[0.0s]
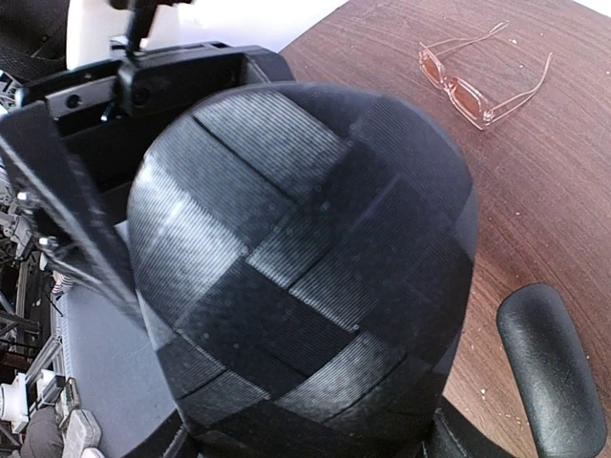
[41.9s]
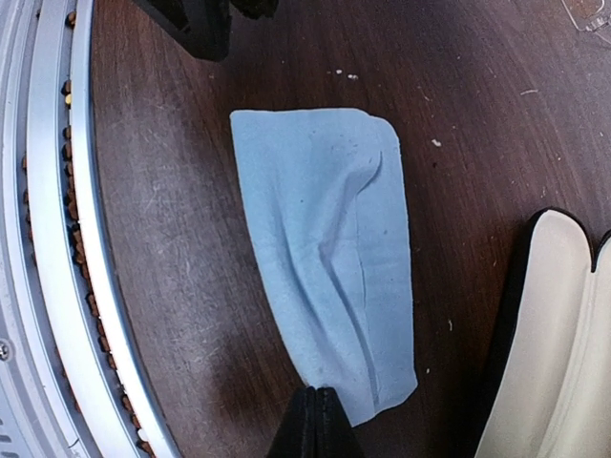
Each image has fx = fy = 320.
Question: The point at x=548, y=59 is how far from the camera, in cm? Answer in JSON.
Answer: {"value_cm": 16.6}

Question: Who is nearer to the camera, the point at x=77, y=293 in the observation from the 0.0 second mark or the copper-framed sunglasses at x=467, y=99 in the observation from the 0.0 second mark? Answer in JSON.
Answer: {"value": "copper-framed sunglasses at x=467, y=99 in the observation from the 0.0 second mark"}

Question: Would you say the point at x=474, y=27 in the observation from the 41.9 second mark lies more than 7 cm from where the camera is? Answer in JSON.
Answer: {"value": true}

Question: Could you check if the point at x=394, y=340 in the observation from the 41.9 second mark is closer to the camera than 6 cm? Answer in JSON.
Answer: {"value": false}

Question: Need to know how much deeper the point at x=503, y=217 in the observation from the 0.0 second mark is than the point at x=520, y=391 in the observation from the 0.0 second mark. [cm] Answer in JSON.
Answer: {"value_cm": 8.0}

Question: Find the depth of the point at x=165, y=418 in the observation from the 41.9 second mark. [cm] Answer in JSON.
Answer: {"value_cm": 11.5}

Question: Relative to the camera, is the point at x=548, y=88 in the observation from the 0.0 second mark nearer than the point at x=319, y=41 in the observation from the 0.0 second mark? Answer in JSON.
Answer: {"value": true}

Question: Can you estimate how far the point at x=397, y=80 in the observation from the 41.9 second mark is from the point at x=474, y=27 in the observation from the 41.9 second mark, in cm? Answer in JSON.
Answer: {"value_cm": 8.2}

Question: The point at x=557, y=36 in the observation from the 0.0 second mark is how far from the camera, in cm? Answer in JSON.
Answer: {"value_cm": 30.4}

